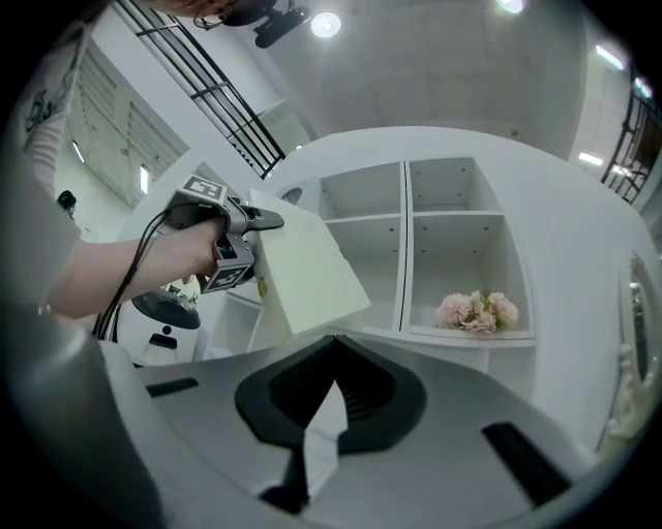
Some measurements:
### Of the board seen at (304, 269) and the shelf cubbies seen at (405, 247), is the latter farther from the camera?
Yes.

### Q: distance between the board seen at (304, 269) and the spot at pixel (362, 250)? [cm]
~39 cm

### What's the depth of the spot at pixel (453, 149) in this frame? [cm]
79 cm or so.

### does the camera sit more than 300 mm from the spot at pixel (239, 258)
No.

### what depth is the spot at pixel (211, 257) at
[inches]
7 in or so.

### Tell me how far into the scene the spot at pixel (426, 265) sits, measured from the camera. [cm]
Somewhere near 53 cm.

